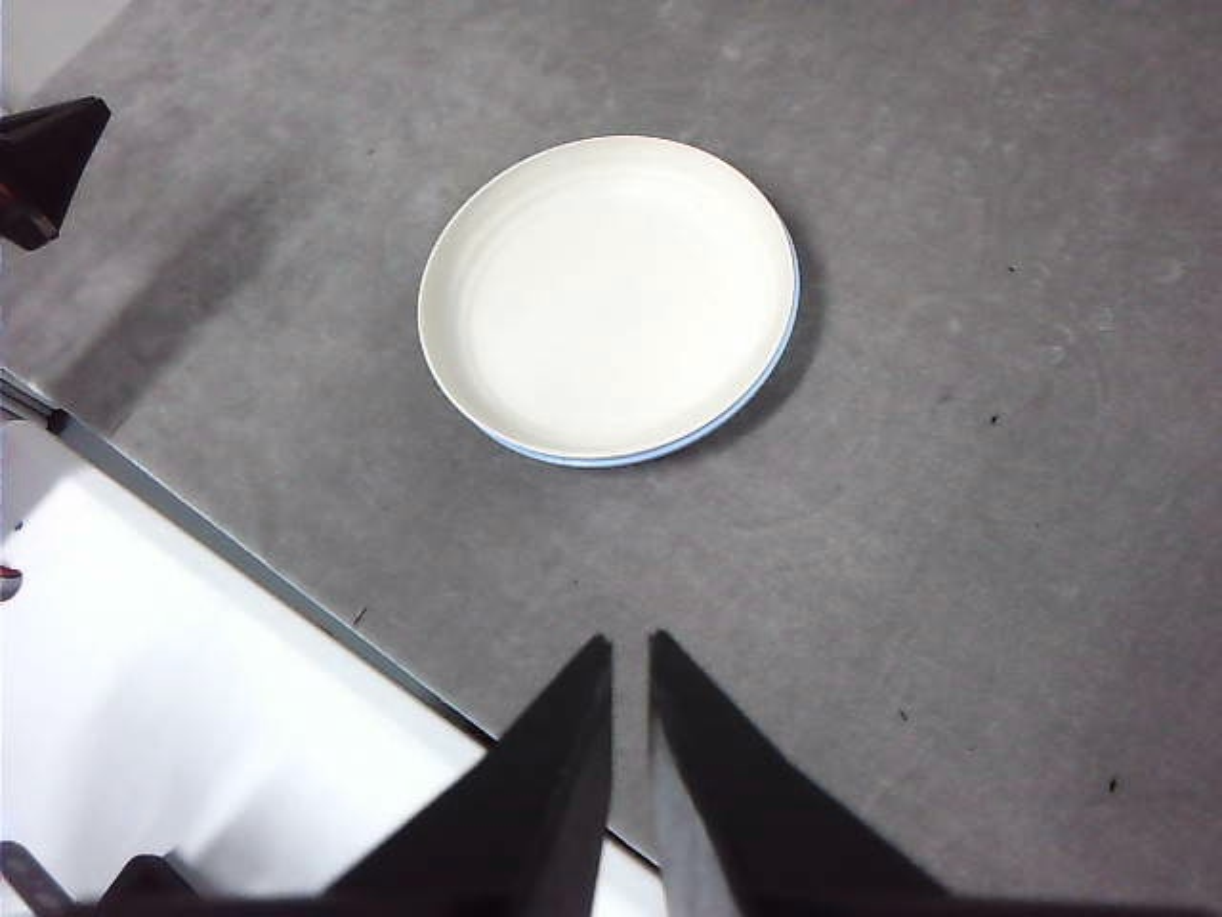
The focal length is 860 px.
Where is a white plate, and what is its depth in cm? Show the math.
Pixel: (606, 293)
Opposite edges: (419, 301), (799, 301)
Size in the image = 799 − 419 = 380 px
Actual size ≈ 21.0 cm
Depth = focal length × actual size / size in the image = 860 × 21.0 / 380 = 47.5 cm
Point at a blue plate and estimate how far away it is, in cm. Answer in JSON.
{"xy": [764, 375], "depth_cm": 42.8}
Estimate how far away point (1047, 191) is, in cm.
45.7
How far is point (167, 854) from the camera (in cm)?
41.1
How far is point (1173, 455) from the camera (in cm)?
38.9
